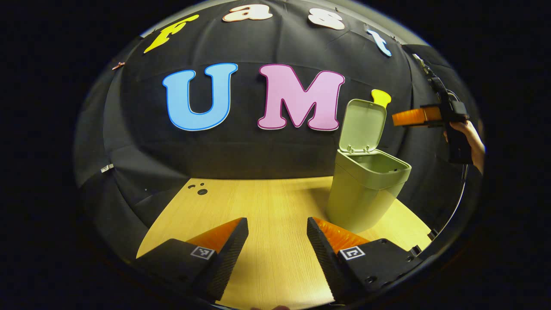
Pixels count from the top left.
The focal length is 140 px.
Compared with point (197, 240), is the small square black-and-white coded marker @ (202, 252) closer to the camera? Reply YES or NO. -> YES
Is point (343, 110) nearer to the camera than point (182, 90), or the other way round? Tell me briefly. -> The nearer one is point (182, 90).
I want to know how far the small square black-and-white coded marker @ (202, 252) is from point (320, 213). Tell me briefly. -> Looks like 494 mm.
